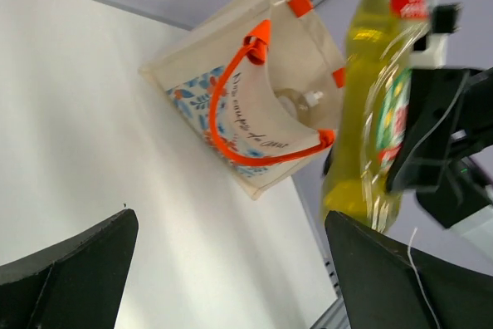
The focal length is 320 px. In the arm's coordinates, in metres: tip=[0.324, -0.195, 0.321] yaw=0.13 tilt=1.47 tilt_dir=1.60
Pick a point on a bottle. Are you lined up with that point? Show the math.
Bottle: pixel (390, 20)
Going straight down, the gripper lands at: (19, 305)
Gap right in the picture ≈ 0.058 m
Gap up in the picture ≈ 0.135 m
Picture right, in the arm's axes = (cos(yaw), sin(yaw)) = (cos(0.13), sin(0.13)) = (0.992, 0.130)
Picture up, in the arm's axes = (-sin(yaw), cos(yaw)) = (-0.130, 0.992)
Move = gap right * picture right + gap up * picture up = 0.058 * (0.992, 0.130) + 0.135 * (-0.130, 0.992) = (0.040, 0.141) m
Target = tip + move = (0.324, -0.195) + (0.040, 0.141) = (0.364, -0.054) m
Distance to move = sqrt(0.040^2 + 0.141^2) = 0.147 m
Lined up (within 0.02 m)? 0.147 >= 0.02, so no
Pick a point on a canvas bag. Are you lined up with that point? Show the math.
Canvas bag: pixel (221, 81)
Going straight down, the gripper lands at: (19, 305)
Gap right in the picture ≈ 0.103 m
Gap up in the picture ≈ 0.281 m
Picture right, in the arm's axes = (cos(yaw), sin(yaw)) = (cos(0.13), sin(0.13)) = (0.992, 0.130)
Picture up, in the arm's axes = (-sin(yaw), cos(yaw)) = (-0.130, 0.992)
Move = gap right * picture right + gap up * picture up = 0.103 * (0.992, 0.130) + 0.281 * (-0.130, 0.992) = (0.066, 0.292) m
Target = tip + move = (0.324, -0.195) + (0.066, 0.292) = (0.390, 0.097) m
Distance to move = sqrt(0.066^2 + 0.292^2) = 0.299 m
Lined up (within 0.02 m)? 0.299 >= 0.02, so no
